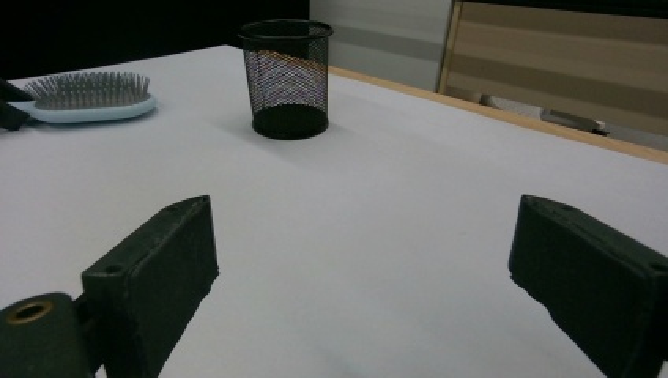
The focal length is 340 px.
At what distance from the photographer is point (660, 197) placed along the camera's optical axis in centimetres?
27.7

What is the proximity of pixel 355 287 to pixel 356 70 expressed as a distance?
1.616m

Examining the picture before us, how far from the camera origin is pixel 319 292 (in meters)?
0.192

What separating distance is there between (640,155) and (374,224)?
33.8cm

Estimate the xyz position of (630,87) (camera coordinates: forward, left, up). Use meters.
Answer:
(1.085, -0.954, 0.327)

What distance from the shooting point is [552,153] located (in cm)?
33.7

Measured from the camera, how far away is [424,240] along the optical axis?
23.1 cm

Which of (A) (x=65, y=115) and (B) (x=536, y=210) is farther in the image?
(A) (x=65, y=115)

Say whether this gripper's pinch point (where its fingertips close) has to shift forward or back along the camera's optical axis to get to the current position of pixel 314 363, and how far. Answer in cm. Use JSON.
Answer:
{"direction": "forward", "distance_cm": 4.6}

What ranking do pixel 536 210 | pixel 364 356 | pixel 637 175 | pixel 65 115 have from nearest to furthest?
pixel 536 210, pixel 364 356, pixel 637 175, pixel 65 115

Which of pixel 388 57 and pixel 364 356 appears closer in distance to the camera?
pixel 364 356

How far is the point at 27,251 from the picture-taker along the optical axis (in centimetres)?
21.3

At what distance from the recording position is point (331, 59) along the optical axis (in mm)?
1733

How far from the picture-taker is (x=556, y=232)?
0.085 meters

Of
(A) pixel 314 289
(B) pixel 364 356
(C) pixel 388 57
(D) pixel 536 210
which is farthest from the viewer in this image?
(C) pixel 388 57

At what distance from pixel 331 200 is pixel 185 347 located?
0.140m

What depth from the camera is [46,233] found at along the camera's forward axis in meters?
0.225

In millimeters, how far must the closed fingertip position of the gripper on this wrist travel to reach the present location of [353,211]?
142

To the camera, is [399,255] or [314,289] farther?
[399,255]

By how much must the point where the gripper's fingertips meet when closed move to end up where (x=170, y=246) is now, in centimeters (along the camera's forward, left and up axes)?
(-4.1, 4.3, -0.4)

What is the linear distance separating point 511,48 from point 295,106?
124.3cm

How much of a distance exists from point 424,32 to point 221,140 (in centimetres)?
131.3

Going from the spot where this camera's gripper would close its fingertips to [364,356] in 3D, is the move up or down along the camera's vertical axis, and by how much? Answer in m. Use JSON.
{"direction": "down", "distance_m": 0.071}

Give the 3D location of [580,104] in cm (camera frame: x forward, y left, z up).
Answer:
(119.7, -87.6, 30.1)

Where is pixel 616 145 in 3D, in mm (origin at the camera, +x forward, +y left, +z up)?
(391, -328, 51)

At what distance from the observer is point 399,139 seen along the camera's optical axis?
355 mm

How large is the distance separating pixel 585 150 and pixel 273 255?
33.2 cm
